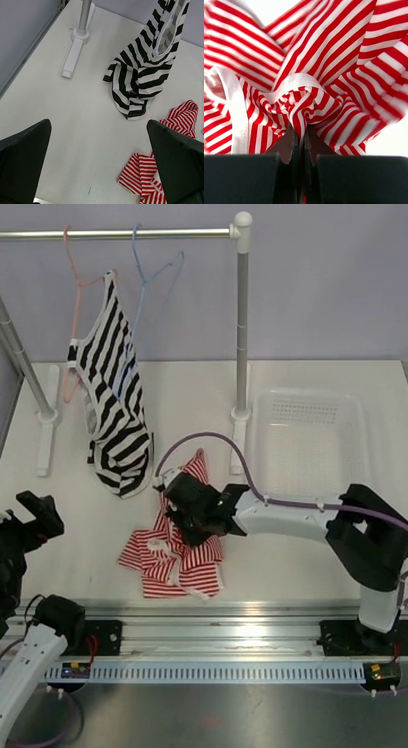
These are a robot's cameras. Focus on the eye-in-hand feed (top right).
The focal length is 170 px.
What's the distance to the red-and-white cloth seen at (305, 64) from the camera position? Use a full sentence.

Seen from the camera, the red-and-white cloth seen at (305, 64) lies at a depth of 5.3 in.

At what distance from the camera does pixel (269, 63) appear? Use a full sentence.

Pixel (269, 63) lies at roughly 5.9 in from the camera.

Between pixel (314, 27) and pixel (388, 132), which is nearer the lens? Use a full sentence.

Between pixel (388, 132) and pixel (314, 27), the one that comes first in depth is pixel (314, 27).

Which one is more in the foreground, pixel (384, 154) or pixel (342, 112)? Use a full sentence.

Of pixel (342, 112) and pixel (384, 154), the one nearer the lens is pixel (342, 112).

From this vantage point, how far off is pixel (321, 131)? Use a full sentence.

The distance from the camera to pixel (321, 131) is 5.0 in.

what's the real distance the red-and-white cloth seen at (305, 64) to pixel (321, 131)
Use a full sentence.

The real-world distance between the red-and-white cloth seen at (305, 64) and pixel (321, 131) is approximately 2.2 in.

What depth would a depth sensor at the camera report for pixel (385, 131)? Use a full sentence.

Seen from the camera, pixel (385, 131) lies at a depth of 6.7 in.

